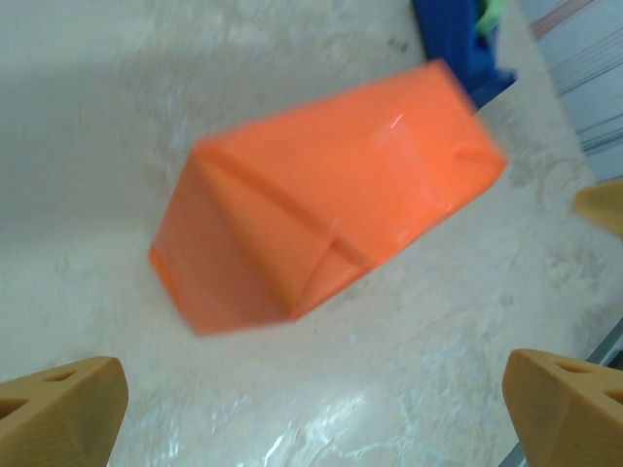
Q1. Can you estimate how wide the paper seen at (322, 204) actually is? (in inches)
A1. About 2.7 in

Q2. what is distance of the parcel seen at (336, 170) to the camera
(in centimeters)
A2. About 14.3 cm

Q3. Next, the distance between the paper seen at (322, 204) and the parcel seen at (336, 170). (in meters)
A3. About 0.016 m

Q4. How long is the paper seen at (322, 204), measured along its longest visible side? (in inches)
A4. About 8.2 in

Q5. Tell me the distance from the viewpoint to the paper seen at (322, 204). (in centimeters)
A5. About 13.6 cm

